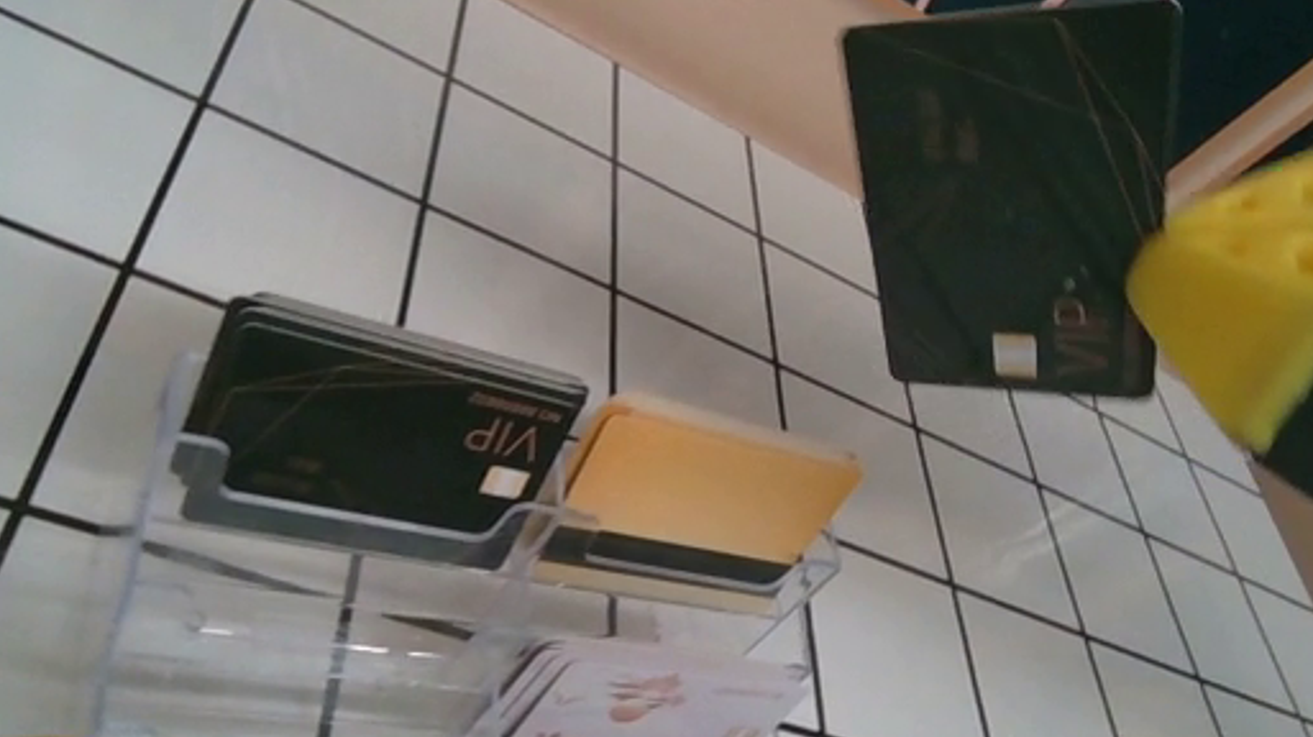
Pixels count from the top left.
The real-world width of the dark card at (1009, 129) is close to 5 cm.
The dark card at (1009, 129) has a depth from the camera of 18 cm.
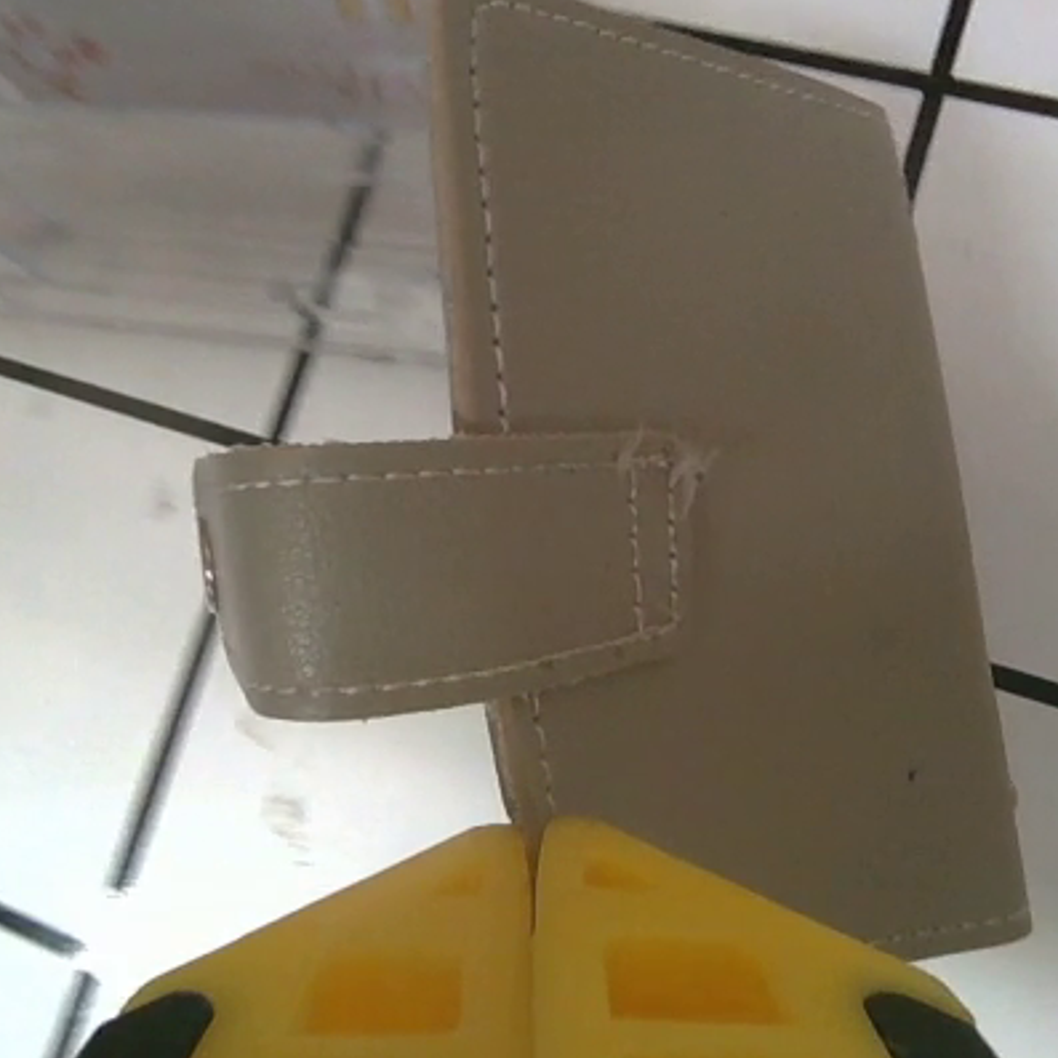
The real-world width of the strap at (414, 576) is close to 2 cm.
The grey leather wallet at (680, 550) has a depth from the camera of 10 cm.
